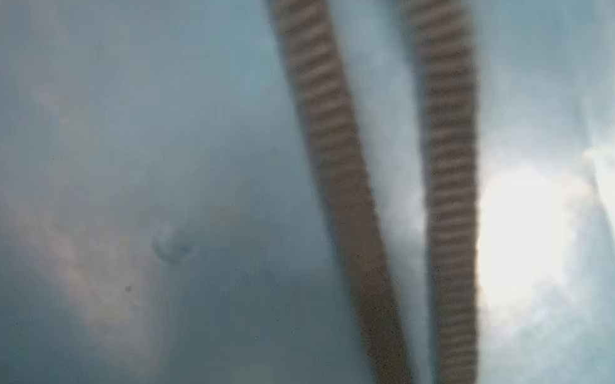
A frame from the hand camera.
**Question:** Camera distance of point (143, 320)?
**Answer:** 2.7in

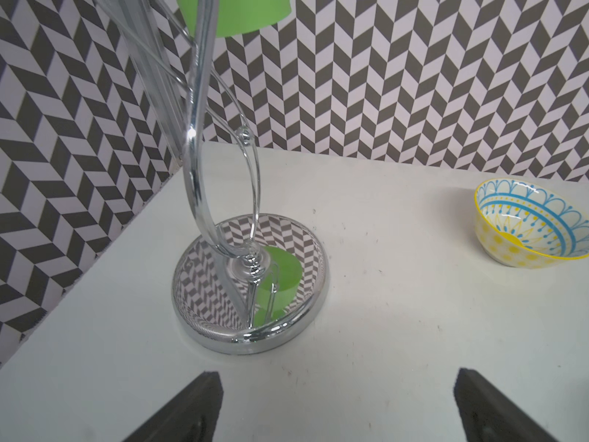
**Question:** Camera distance of point (388, 39)?
**Answer:** 13.7in

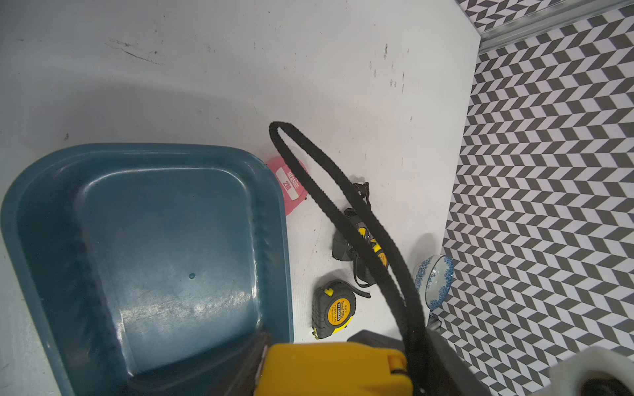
**Question:** Camera distance of the pink tape measure at (290, 185)?
**Answer:** 11.3in

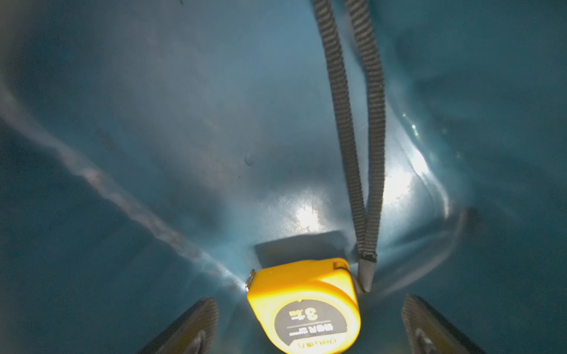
**Question:** Camera distance of the yellow tape measure at (304, 309)?
**Answer:** 4.1in

